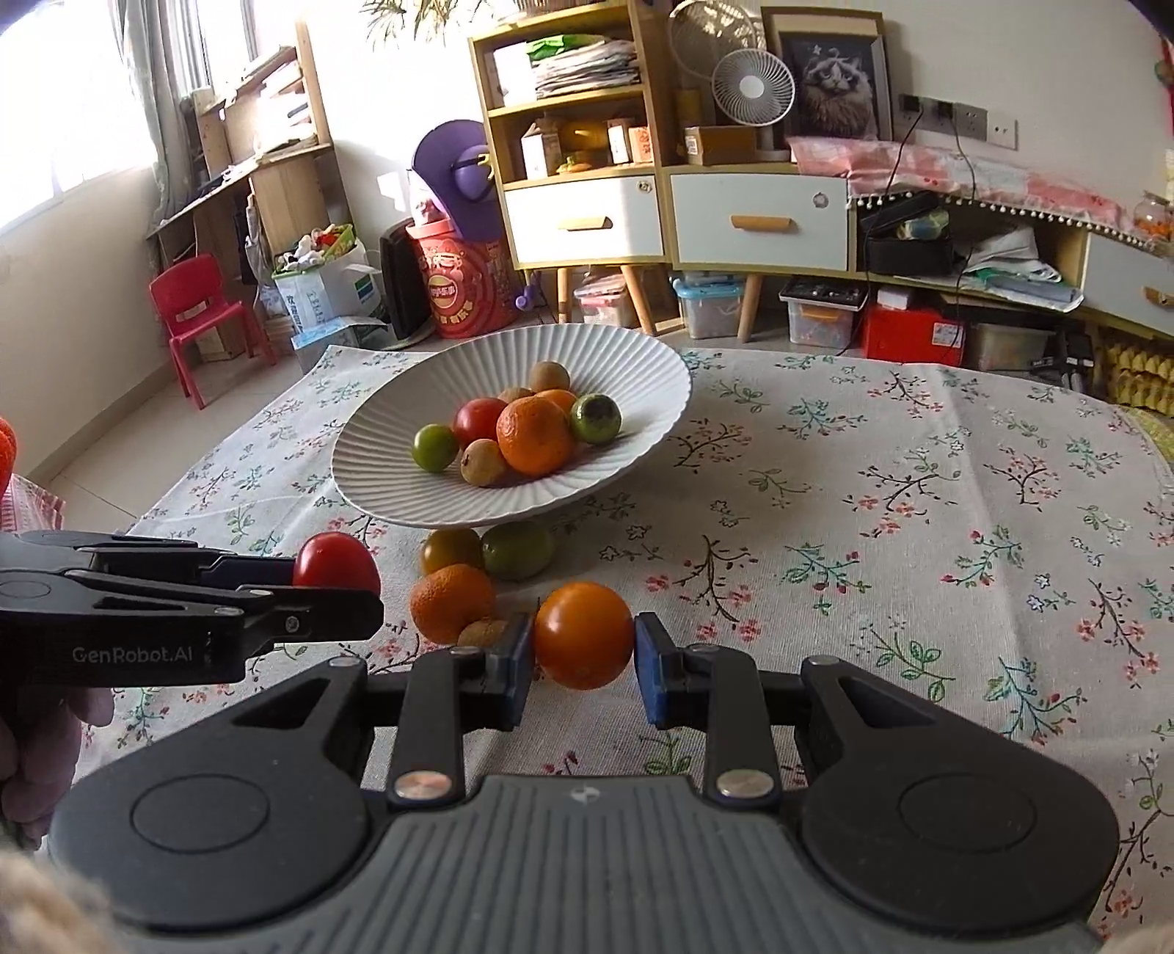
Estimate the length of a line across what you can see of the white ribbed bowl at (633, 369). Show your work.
True size ≈ 20.3 cm
Opposite edges: (335, 478), (687, 371)
Size in the image = √((687 - 335)² + (478 - 371)²) = 368 px
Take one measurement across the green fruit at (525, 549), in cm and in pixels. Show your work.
True size ≈ 3.3 cm
Opposite edges: (483, 557), (554, 544)
Size in the image = √((554 - 483)² + (557 - 544)²) = 72 px
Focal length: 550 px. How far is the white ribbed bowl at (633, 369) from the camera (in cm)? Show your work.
Depth = focal length × true size / size in the image = 550 × 20.3 / 368 = 30.3 cm
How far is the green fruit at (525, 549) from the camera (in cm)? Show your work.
Depth = focal length × true size / size in the image = 550 × 3.3 / 72 = 25.2 cm
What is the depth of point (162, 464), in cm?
123.8
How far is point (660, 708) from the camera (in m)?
0.10
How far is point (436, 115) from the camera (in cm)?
126.8
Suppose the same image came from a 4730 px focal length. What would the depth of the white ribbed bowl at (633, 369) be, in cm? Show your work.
Depth = focal length × true size / size in the image = 4730 × 20.3 / 368 = 260.9 cm
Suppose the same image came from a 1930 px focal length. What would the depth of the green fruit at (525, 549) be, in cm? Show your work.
Depth = focal length × true size / size in the image = 1930 × 3.3 / 72 = 88.5 cm
